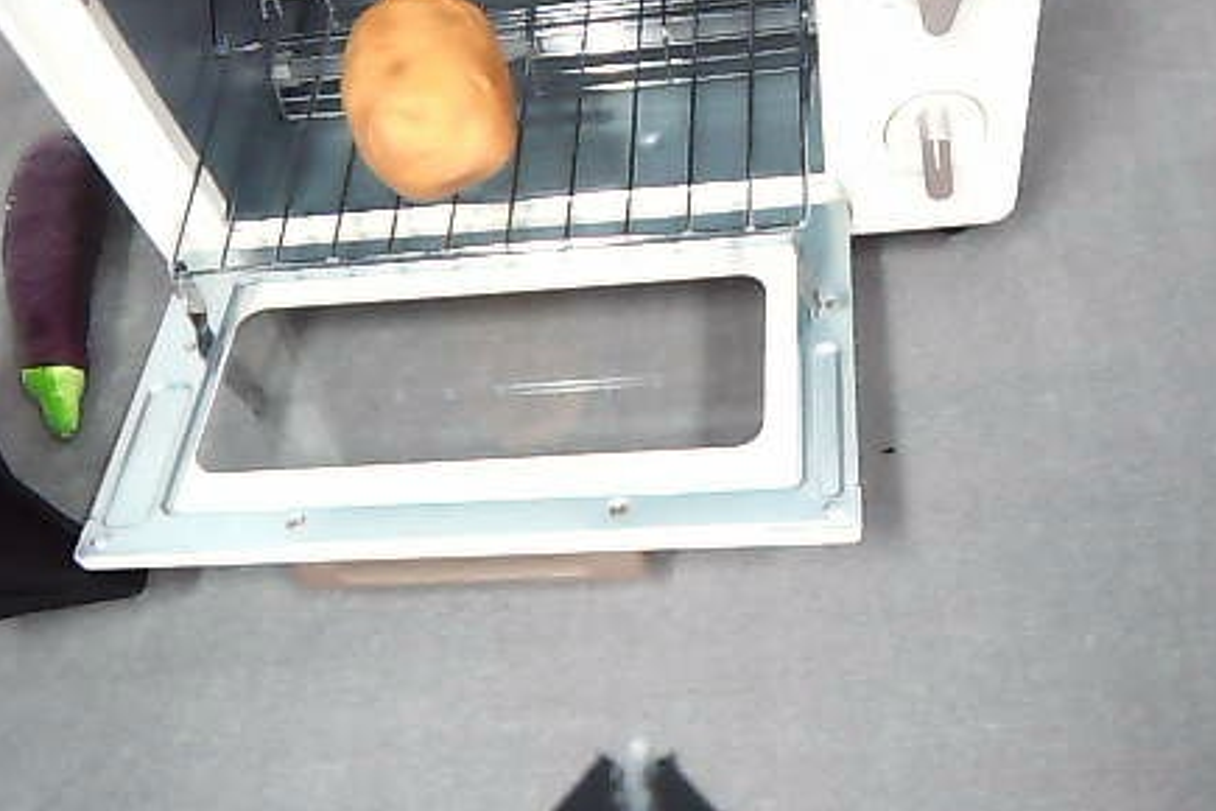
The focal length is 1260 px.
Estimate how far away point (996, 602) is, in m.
0.461
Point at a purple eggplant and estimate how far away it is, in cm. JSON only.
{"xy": [51, 253], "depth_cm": 57.0}
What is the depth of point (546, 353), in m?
0.549
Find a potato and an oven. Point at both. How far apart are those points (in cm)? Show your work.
Potato: at (429, 88), depth ≈ 45.0 cm
Oven: at (929, 43), depth ≈ 43.4 cm
Offset across the image ≈ 17.5 cm
Depth offset = 45.0 - 43.4 = 1.6 cm
Straight-line distance = √(offset across the image² + depth offset²) = √(17.5² + 1.6²) = 17.6 cm
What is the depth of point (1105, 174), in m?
0.549
